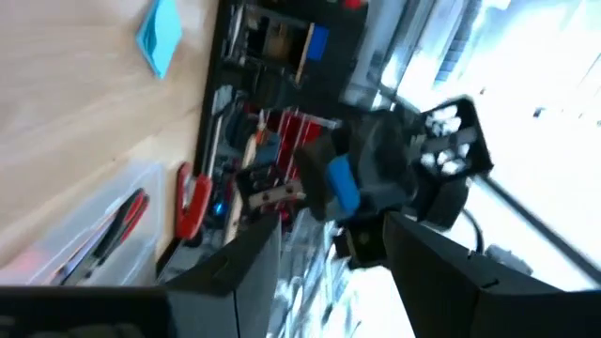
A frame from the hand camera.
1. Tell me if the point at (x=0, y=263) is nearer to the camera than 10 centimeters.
No
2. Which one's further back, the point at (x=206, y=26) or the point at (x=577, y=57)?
The point at (x=577, y=57)
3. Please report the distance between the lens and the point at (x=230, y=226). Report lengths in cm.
272.5 centimeters
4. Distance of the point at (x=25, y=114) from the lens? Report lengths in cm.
21.0 centimeters
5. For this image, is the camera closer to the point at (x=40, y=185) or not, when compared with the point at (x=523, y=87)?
Yes
